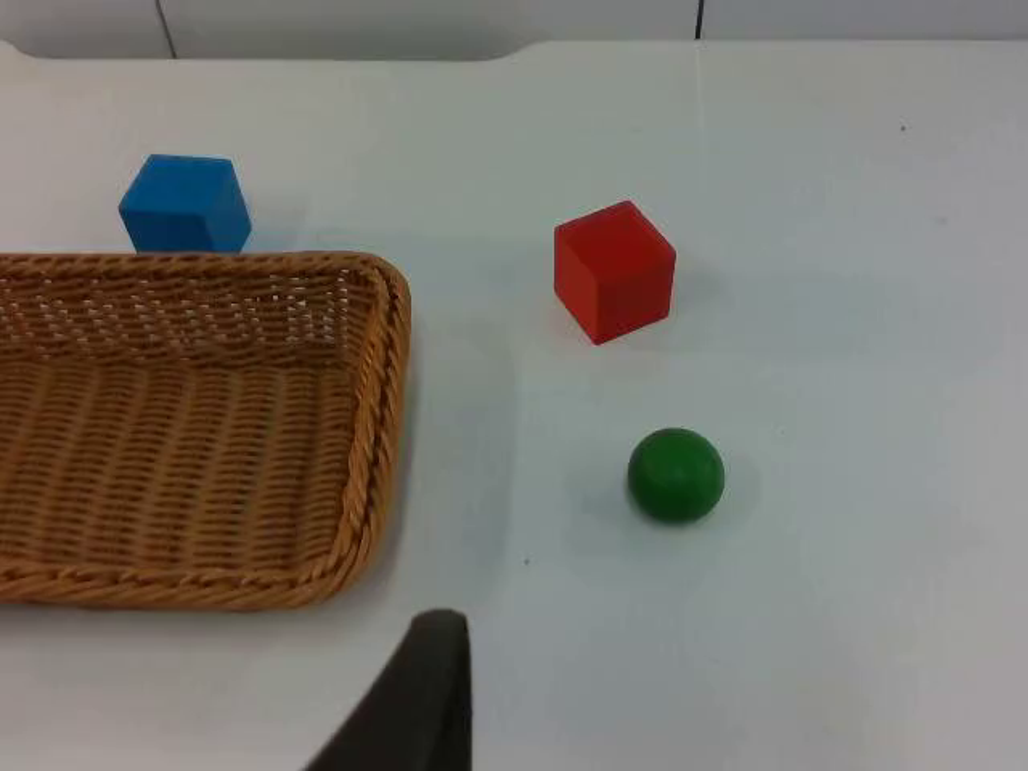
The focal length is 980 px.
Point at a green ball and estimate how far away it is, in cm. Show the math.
Location: (675, 474)
Endpoints: (627, 476), (725, 476)
Apparent size = 725 - 627 = 98 px
Real size ≈ 4.4 cm
Depth = focal length * real size / apparent size = 980 * 4.4 / 98 = 44.0 cm
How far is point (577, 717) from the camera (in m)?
0.397
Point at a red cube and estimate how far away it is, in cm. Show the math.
Location: (614, 270)
Endpoints: (591, 212), (637, 328)
Apparent size = sqrt((637 - 591)^2 + (328 - 212)^2) = 125 px
Real size ≈ 6.8 cm
Depth = focal length * real size / apparent size = 980 * 6.8 / 125 = 53.3 cm
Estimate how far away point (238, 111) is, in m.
0.689
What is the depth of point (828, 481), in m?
0.469
